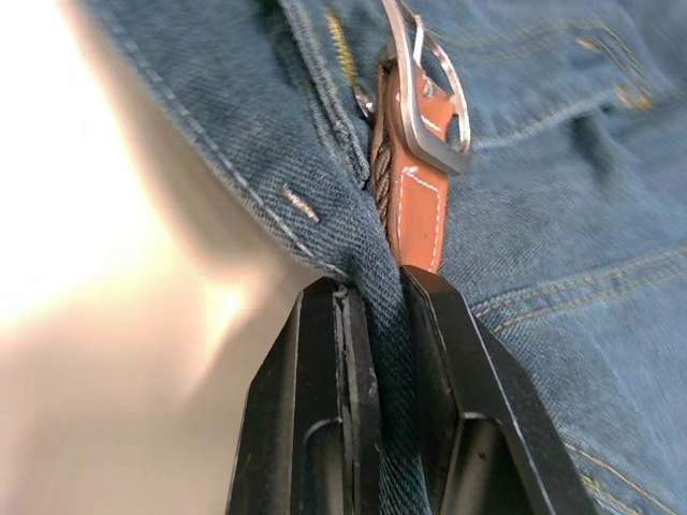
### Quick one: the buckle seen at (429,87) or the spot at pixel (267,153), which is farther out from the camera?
buckle seen at (429,87)

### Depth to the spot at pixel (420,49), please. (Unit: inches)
4.2

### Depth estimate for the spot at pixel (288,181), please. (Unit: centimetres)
8.4

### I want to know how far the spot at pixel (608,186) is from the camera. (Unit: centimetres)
14.8

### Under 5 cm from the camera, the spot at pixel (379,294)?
No

